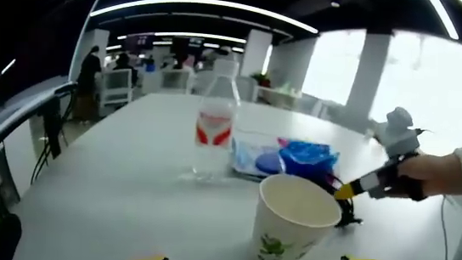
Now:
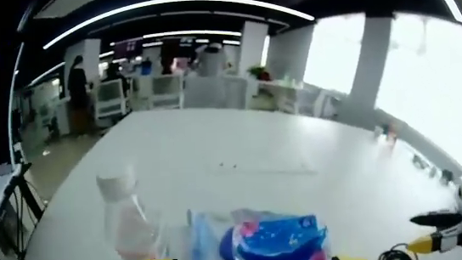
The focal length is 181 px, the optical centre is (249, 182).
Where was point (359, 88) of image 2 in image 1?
[355, 99]
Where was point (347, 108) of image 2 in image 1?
[342, 117]
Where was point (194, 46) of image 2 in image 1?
[201, 48]
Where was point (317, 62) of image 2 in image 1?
[316, 73]
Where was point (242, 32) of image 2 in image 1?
[247, 40]
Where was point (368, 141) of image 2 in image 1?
[360, 140]
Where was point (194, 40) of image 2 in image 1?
[202, 42]
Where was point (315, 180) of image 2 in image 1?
hidden
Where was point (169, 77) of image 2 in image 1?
[178, 72]
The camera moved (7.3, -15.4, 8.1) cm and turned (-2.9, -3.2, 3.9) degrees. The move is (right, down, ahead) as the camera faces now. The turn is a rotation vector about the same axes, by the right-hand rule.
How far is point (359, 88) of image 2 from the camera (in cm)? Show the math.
Same point in image 1: (355, 99)
Lens distortion: too large to triangulate
Depth by eye ≈ 228.0 cm
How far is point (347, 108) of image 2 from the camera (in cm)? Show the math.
Same point in image 1: (342, 117)
Lens distortion: too large to triangulate
Depth by eye ≈ 262.3 cm
